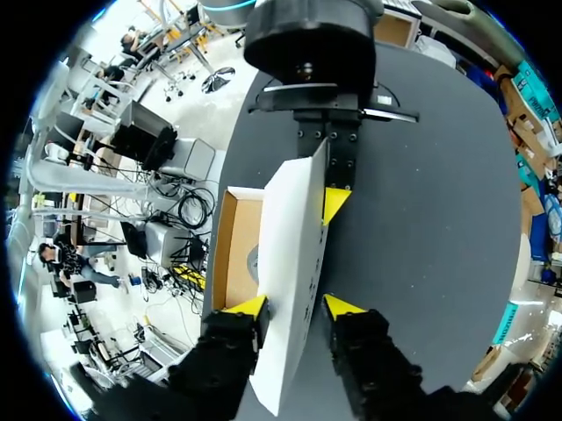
Q1. What's the depth to the spot at pixel <445, 203>?
A1. Around 9.0 inches.

Q2. What's the camera depth reading for the lid at pixel <294, 246>?
A2. The lid at pixel <294, 246> sits about 4.2 inches away.

Q3. Who is nearer to the camera, the spot at pixel <174, 99> or the spot at pixel <349, 350>?
A3. The spot at pixel <349, 350>, by the look of it.

Q4. Looking at this photo, is the spot at pixel <208, 222> or the spot at pixel <292, 127> farther from where the picture was taken?
A4. The spot at pixel <208, 222> lies farther out.

Q5. Can you tell how far the spot at pixel <180, 131> is from the camera?
A5. I'd say 52.1 inches.

Q6. Quick sanity check: the spot at pixel <186, 139> more than 23 inches out from the camera? True or false?
A6. true

Q7. how far between the spot at pixel <174, 99> and the lid at pixel <294, 246>
A7. They're about 92.0 inches apart.

